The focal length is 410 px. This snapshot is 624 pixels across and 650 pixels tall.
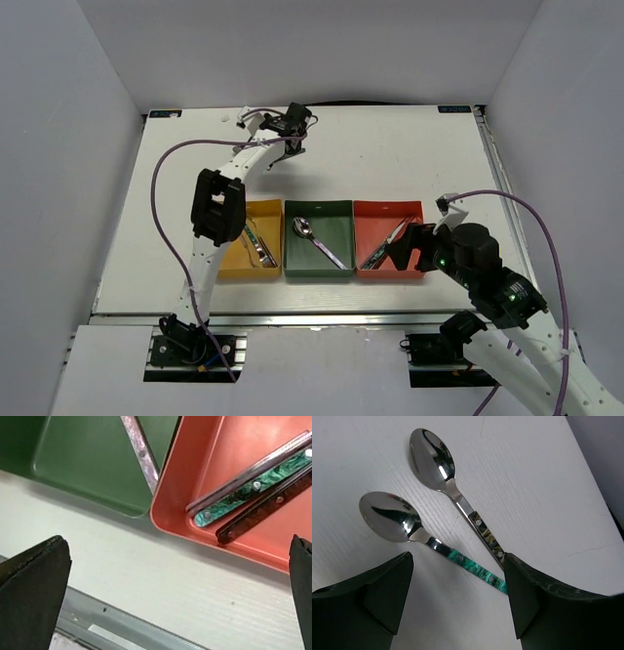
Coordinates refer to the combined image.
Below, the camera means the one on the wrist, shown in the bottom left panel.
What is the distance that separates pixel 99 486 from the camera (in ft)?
1.281

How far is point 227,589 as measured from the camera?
327 millimetres

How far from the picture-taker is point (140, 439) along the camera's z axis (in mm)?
361

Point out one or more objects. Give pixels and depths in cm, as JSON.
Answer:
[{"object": "green tray", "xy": [70, 442], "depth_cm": 41.0}]

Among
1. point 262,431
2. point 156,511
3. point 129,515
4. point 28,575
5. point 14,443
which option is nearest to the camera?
point 28,575

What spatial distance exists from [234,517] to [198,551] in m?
0.045

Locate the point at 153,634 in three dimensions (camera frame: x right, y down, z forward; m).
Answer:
(-0.001, 0.086, 0.358)

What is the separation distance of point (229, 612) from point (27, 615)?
0.230 metres

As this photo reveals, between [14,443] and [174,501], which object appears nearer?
[174,501]

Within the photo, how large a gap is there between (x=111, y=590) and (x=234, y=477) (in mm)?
150

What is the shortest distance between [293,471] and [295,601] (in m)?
0.183

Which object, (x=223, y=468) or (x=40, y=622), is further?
(x=223, y=468)

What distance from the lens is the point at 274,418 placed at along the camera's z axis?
315 millimetres

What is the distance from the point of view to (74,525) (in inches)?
15.76

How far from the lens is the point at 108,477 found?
0.386 meters

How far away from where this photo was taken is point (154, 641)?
35.8 centimetres

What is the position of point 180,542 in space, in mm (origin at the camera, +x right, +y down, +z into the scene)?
(21, 8, 348)

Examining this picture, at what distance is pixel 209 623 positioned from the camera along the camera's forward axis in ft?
1.090
